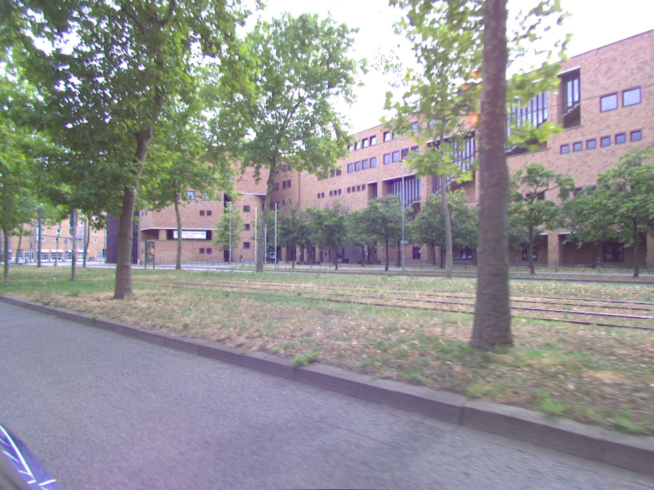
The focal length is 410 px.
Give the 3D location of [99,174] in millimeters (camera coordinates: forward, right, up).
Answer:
(11482, -6312, 1889)

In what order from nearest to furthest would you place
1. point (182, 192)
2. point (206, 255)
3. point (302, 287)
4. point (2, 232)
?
point (302, 287) → point (2, 232) → point (182, 192) → point (206, 255)

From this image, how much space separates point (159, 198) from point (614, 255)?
42468mm

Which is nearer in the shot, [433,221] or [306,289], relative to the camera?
[306,289]

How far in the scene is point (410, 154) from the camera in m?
5.88

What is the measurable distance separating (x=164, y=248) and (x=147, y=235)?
25.8 feet

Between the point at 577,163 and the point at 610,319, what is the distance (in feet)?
123

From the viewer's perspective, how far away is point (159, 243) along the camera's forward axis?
71312 mm

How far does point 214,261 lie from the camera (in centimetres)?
7385

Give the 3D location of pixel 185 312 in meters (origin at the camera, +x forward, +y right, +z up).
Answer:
(9.45, -3.24, -1.50)

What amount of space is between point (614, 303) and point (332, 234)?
27.9 m

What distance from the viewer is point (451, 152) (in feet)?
19.1

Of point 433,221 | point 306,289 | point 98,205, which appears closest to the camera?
point 98,205

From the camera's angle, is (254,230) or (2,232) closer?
(2,232)

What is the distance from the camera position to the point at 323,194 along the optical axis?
72.6m

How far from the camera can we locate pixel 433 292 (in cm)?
1411

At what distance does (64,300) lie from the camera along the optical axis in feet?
42.2

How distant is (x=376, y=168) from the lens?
62.0m

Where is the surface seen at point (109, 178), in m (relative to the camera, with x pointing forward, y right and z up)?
(10.17, -5.35, 1.60)

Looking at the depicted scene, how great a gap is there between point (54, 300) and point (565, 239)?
1723 inches

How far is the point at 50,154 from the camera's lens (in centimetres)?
1161

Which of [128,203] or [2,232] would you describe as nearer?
[128,203]

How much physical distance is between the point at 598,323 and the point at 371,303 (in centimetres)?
541
